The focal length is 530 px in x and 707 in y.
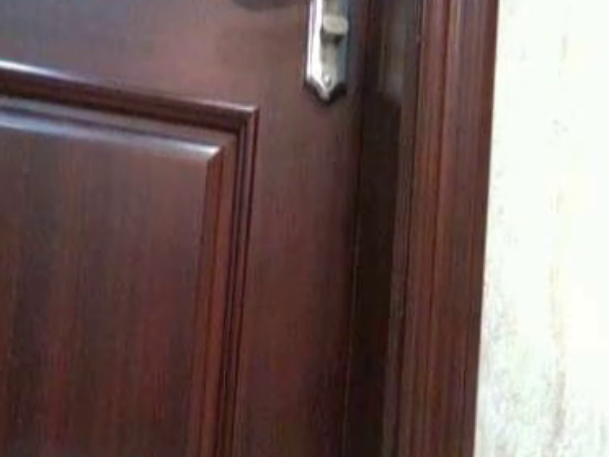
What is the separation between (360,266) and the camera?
0.543 metres

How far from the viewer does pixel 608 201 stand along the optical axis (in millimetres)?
530

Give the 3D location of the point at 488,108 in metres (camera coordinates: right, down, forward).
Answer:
(0.156, -0.076, 0.488)

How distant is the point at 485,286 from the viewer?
0.493 meters

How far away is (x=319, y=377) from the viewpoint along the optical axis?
546 mm

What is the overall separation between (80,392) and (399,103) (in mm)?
368

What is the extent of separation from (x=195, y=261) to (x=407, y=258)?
206 millimetres

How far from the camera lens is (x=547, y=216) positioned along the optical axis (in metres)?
0.514

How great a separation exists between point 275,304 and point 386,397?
0.137 m

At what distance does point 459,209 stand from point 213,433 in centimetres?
28.1

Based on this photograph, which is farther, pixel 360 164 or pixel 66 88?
pixel 360 164

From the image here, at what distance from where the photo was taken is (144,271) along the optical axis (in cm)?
51.8

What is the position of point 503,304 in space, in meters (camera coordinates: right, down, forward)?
(0.176, 0.052, 0.495)

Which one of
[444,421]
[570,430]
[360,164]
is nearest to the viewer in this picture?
[444,421]

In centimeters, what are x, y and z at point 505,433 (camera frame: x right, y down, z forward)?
(17.6, 13.6, 48.2)

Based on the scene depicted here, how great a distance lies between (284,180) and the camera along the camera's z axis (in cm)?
55.8

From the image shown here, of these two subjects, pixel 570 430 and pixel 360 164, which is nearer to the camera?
pixel 570 430

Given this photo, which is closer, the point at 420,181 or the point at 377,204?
the point at 420,181

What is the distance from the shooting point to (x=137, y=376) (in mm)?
507

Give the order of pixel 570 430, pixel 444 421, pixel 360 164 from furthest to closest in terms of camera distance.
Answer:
pixel 360 164 > pixel 570 430 > pixel 444 421

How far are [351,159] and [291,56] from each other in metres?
0.102

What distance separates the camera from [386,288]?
19.20 inches

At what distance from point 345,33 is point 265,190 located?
5.79 inches
